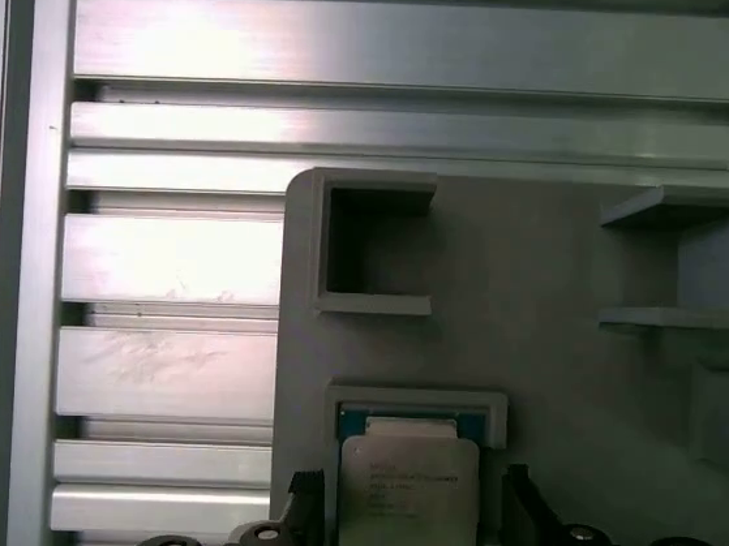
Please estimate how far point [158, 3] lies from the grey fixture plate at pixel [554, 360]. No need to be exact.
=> Around 188 mm
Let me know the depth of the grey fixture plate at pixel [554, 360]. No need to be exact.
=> Around 172 mm
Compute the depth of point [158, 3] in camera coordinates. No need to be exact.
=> Around 189 mm
